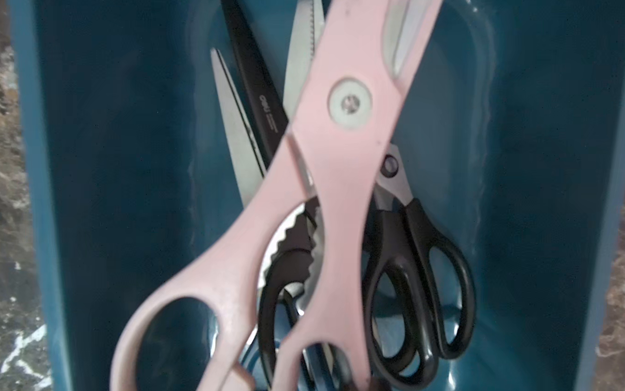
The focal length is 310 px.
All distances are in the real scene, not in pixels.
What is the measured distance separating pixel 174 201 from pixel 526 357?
6.34 inches

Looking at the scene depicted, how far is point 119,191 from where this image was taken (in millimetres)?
118

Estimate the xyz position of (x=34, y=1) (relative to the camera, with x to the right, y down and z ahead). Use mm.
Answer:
(-66, -43, 90)

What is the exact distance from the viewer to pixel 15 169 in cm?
16.2

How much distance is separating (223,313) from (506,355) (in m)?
0.121

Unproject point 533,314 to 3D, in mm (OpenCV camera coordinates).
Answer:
(87, 44, 110)

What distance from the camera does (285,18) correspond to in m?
0.148

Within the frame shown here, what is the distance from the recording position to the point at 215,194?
0.156 m

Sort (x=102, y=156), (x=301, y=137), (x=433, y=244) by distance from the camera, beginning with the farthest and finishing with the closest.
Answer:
(x=433, y=244)
(x=102, y=156)
(x=301, y=137)

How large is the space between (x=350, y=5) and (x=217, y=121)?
0.294 ft

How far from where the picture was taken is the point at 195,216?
0.157 m

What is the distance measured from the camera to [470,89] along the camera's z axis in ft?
0.476

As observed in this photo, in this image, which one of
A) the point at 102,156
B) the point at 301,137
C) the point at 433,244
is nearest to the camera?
the point at 301,137

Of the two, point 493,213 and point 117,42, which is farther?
point 493,213

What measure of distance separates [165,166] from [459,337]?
5.71 inches

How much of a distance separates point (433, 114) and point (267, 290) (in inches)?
4.19

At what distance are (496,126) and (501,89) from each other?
1.5cm

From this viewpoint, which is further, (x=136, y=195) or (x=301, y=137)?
(x=136, y=195)

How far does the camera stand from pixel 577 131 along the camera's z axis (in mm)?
95

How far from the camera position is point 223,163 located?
0.503 feet

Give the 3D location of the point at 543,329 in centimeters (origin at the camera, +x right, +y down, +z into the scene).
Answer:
(8.8, 4.7, 10.4)

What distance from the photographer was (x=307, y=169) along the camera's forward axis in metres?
0.089

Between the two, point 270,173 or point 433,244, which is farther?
point 433,244
